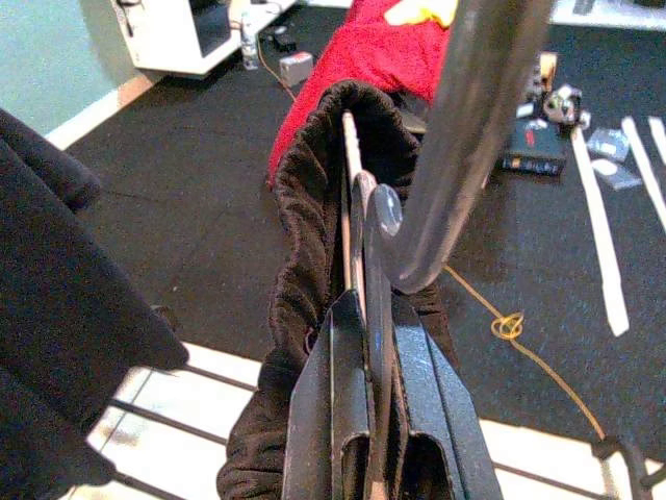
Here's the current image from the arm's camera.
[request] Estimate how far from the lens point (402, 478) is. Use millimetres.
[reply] 70
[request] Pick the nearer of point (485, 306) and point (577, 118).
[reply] point (485, 306)
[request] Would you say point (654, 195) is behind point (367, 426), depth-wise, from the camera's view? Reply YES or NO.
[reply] YES
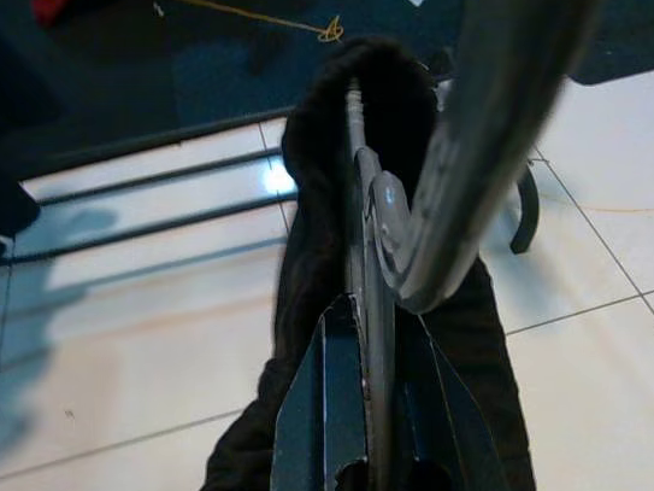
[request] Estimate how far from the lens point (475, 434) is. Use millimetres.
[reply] 68
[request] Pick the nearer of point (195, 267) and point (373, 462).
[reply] point (373, 462)
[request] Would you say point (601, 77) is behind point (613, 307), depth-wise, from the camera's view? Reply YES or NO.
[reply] YES
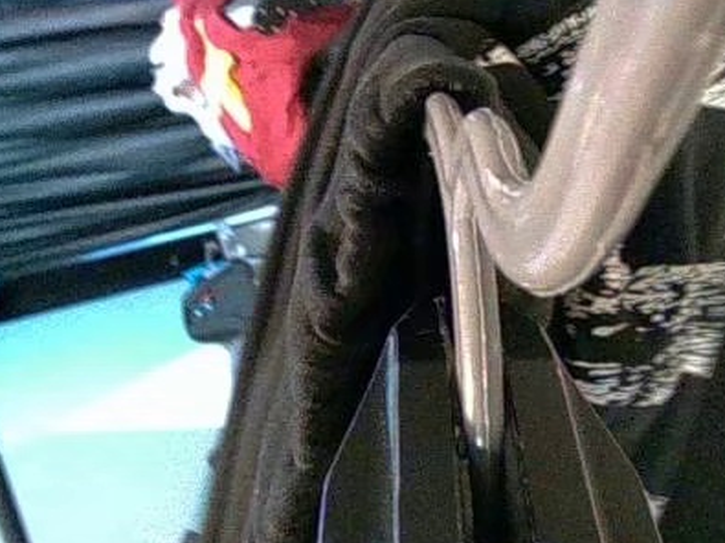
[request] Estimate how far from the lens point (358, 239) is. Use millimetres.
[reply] 95
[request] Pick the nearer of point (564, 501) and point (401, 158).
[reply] point (564, 501)
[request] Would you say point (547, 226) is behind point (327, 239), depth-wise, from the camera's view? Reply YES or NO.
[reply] NO
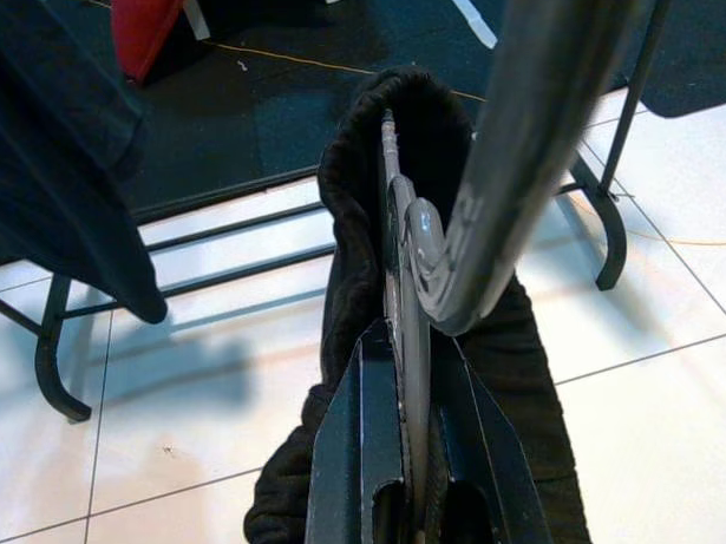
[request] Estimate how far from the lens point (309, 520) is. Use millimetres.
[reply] 64
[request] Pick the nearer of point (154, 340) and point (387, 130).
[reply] point (387, 130)
